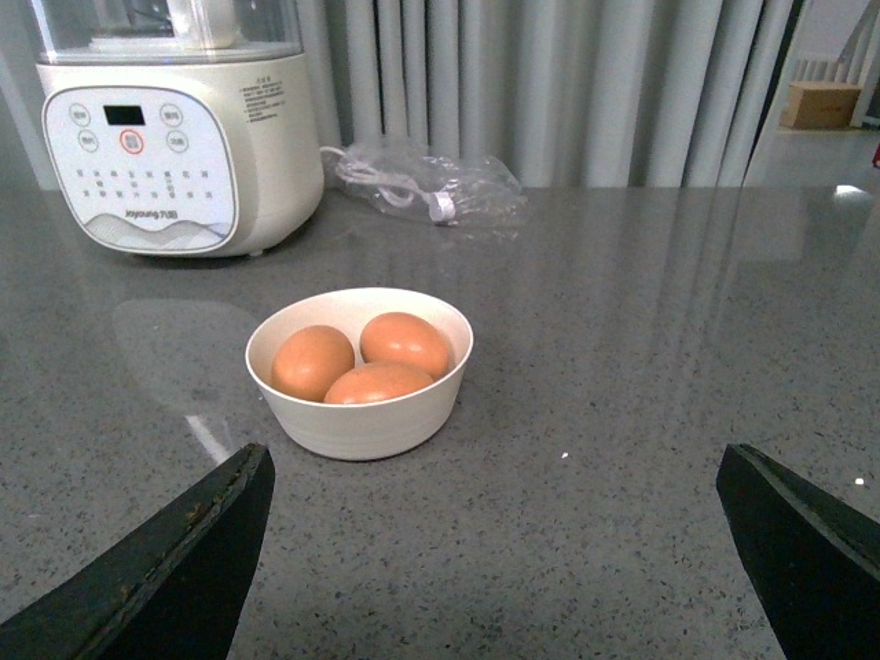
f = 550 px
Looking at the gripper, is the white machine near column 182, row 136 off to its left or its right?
left
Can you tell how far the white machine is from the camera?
approx. 404 millimeters
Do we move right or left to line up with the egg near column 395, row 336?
left
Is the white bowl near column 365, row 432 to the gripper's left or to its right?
left
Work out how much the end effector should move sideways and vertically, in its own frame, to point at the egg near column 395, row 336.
left: 34 millimeters / down: 79 millimeters
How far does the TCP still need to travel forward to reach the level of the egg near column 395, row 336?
approx. 183 millimeters
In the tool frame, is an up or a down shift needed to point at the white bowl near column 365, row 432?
down
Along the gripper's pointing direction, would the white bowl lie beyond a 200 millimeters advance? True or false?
false
